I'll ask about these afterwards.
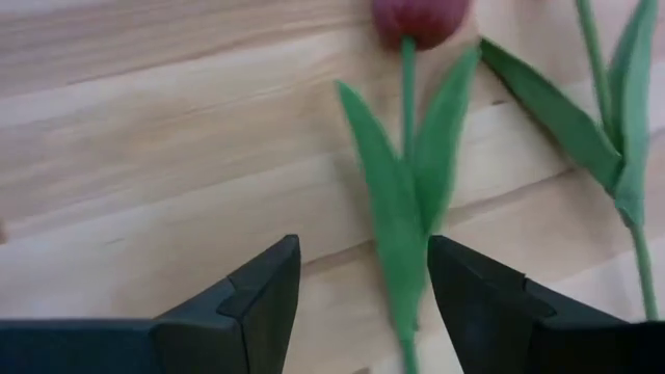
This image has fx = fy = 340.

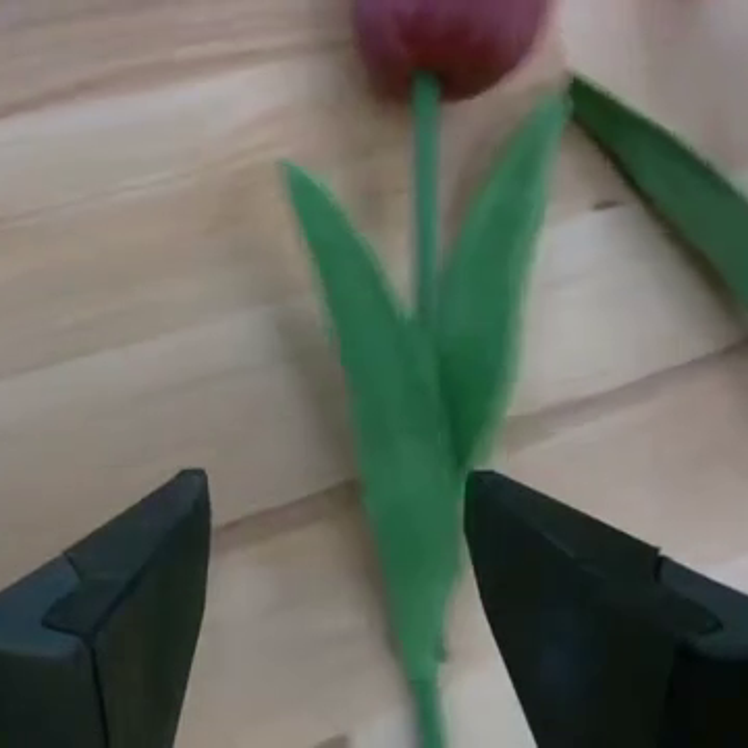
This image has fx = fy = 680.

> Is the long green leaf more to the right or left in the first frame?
Right.
